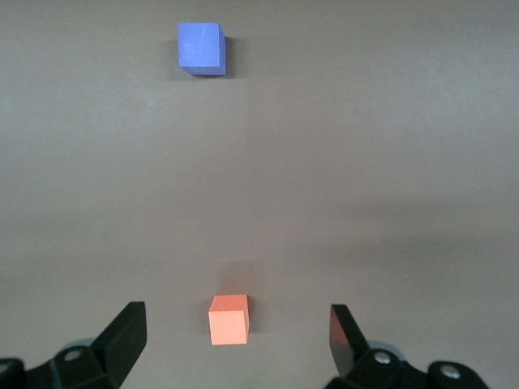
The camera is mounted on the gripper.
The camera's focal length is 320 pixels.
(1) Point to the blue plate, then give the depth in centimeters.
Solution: not in frame
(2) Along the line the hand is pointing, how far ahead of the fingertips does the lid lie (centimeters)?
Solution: not in view
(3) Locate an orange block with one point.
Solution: 229,318
